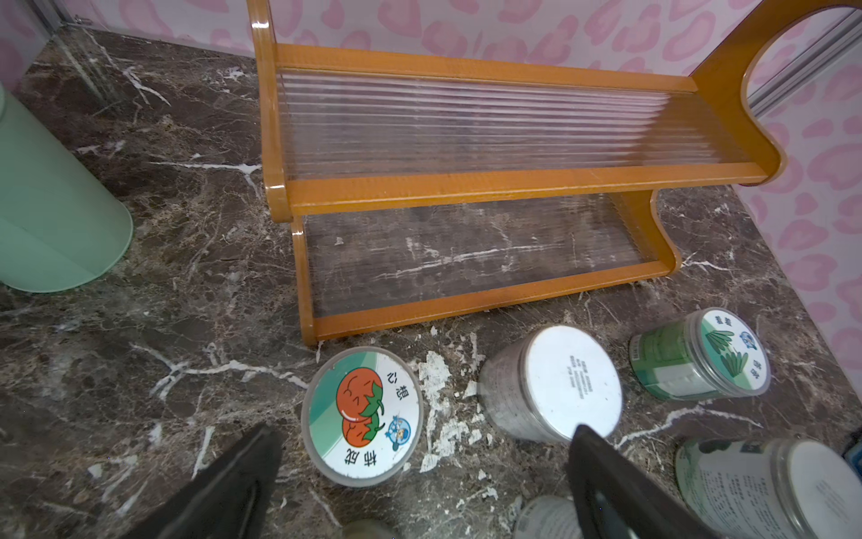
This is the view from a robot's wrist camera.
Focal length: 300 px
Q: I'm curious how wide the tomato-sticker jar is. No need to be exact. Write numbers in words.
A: eight centimetres
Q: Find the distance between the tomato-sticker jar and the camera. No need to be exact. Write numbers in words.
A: twenty-one centimetres
